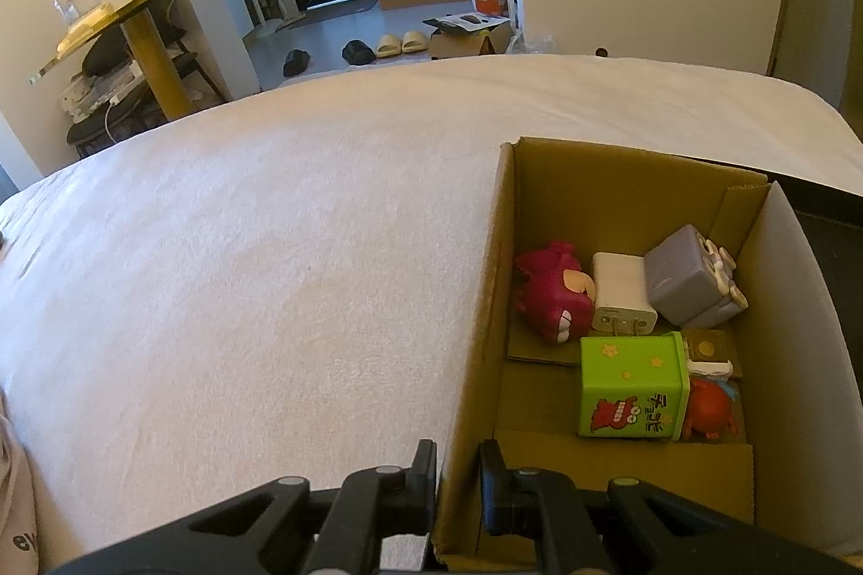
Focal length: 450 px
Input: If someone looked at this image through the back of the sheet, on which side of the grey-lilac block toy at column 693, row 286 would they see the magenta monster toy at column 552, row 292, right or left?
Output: Right.
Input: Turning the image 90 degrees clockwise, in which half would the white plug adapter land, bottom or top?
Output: Bottom.
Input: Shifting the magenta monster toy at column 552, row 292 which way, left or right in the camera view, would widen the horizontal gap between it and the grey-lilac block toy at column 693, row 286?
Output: Left.
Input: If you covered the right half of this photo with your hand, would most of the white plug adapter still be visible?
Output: No.
